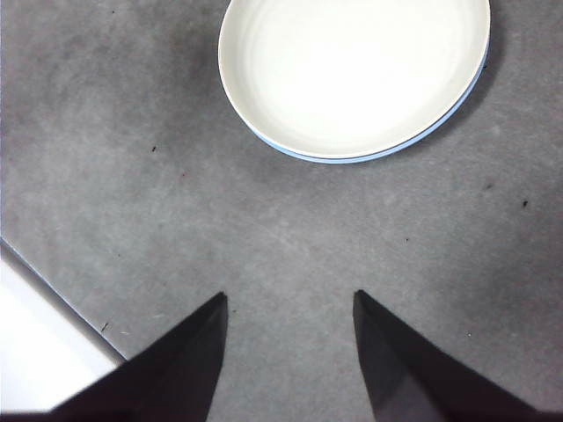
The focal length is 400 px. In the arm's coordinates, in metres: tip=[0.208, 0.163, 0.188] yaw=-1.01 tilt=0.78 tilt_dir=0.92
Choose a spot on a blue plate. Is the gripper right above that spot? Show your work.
Blue plate: pixel (356, 158)
Going straight down, the gripper lands at: (366, 331)
Offset right in the picture ≈ 0.003 m
Offset up in the picture ≈ 0.119 m
Picture right, in the arm's axes = (cos(yaw), sin(yaw)) = (cos(-1.01), sin(-1.01)) = (0.532, -0.847)
Picture up, in the arm's axes = (-sin(yaw), cos(yaw)) = (0.847, 0.532)
Move = offset right × picture right + offset up × picture up = 0.003 × (0.532, -0.847) + 0.119 × (0.847, 0.532) = (0.102, 0.061) m
Goal = tip + move = (0.208, 0.163) + (0.102, 0.061) = (0.310, 0.224) m
Length of the move = √(0.102² + 0.061²) = 0.119 m
Lined up (within 0.02 m)? 0.119 ≥ 0.02, so no
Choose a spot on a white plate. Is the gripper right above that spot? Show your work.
White plate: pixel (352, 71)
Going straight down, the gripper lands at: (366, 331)
Offset right in the picture ≈ 0.003 m
Offset up in the picture ≈ 0.198 m
Picture right, in the arm's axes = (cos(yaw), sin(yaw)) = (cos(-1.01), sin(-1.01)) = (0.532, -0.847)
Picture up, in the arm's axes = (-sin(yaw), cos(yaw)) = (0.847, 0.532)
Move = offset right × picture right + offset up × picture up = 0.003 × (0.532, -0.847) + 0.198 × (0.847, 0.532) = (0.169, 0.103) m
Goal = tip + move = (0.208, 0.163) + (0.169, 0.103) = (0.377, 0.266) m
Length of the move = √(0.169² + 0.103²) = 0.198 m
Lined up (within 0.02 m)? 0.198 ≥ 0.02, so no
